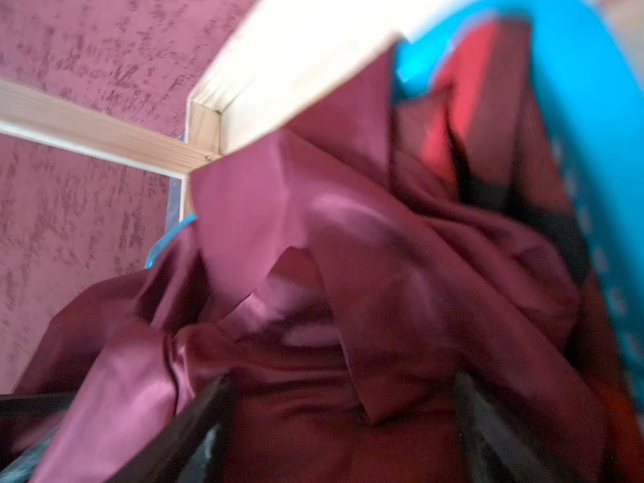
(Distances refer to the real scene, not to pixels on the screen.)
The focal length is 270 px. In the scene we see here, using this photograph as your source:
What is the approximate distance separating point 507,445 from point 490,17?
0.394 feet

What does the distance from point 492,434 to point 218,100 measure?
478 mm

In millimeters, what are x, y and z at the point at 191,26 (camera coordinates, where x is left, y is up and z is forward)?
(183, 283, 392)

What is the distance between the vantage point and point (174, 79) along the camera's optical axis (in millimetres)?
489

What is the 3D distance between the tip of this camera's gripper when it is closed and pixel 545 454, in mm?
57

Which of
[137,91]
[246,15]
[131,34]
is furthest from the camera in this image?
[137,91]

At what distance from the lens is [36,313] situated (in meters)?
0.52

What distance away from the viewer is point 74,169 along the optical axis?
57.9 centimetres

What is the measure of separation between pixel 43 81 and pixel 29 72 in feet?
0.06

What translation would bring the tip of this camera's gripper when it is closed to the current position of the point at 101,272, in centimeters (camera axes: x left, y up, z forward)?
(45.5, -1.0, 49.2)

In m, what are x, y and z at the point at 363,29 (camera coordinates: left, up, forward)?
(-0.041, 0.192, 0.258)

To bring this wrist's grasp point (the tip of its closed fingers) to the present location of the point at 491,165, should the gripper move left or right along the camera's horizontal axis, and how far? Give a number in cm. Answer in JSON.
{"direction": "right", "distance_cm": 5.0}

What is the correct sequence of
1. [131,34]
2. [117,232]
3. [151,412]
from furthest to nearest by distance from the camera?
1. [117,232]
2. [131,34]
3. [151,412]

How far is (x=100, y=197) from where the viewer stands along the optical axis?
0.60 metres

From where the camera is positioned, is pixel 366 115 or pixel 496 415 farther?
pixel 366 115

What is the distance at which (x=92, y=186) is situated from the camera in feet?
1.95

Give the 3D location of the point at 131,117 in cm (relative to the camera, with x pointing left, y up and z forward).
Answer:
(39.9, 24.3, 59.6)

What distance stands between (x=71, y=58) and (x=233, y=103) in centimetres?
26.8

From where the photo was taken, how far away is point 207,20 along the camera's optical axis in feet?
1.25

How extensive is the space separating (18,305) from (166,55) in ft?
1.54

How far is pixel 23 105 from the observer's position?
28.5 centimetres

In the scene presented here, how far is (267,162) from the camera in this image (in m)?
0.12

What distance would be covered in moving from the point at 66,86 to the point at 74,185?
17.2 centimetres

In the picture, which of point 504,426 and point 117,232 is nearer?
point 504,426

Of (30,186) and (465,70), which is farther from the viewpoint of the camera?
(30,186)

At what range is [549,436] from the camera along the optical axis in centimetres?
6.6

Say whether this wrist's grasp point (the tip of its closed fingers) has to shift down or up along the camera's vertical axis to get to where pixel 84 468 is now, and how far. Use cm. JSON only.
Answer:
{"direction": "down", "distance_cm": 2.9}
